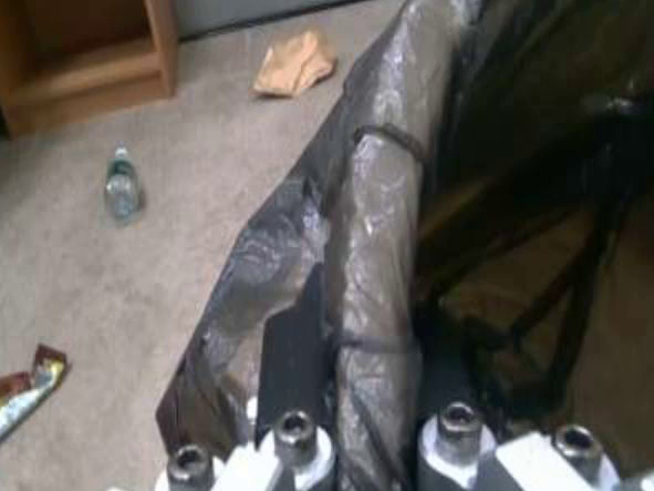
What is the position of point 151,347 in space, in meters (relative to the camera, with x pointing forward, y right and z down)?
(0.737, -0.243, 0.106)

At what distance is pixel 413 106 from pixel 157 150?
3.489ft

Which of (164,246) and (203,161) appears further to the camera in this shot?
(203,161)

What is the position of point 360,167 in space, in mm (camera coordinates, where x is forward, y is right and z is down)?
(127, 7, -13)

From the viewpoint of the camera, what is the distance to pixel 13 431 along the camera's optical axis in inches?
26.04

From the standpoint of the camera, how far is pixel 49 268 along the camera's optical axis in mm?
890

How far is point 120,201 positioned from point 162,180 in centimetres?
11.0

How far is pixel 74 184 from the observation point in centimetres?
106.6

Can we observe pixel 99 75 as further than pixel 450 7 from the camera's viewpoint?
Yes

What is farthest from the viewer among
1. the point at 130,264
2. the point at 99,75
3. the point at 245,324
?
the point at 99,75

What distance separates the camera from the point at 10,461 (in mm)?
630

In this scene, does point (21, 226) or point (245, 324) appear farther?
point (21, 226)

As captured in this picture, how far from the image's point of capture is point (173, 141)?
1.14m

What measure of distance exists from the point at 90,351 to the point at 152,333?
8.8 cm

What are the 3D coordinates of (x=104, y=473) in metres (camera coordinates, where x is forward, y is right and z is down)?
(0.607, -0.256, 0.197)

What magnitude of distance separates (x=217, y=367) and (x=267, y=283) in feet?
0.08

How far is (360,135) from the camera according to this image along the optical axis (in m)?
0.13

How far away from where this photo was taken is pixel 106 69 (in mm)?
1295

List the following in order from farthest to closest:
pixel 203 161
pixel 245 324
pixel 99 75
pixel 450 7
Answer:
pixel 99 75 → pixel 203 161 → pixel 245 324 → pixel 450 7

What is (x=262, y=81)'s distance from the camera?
1231mm

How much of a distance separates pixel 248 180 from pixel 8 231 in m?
0.45

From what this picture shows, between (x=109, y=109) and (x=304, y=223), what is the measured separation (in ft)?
4.11

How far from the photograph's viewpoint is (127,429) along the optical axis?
0.65m
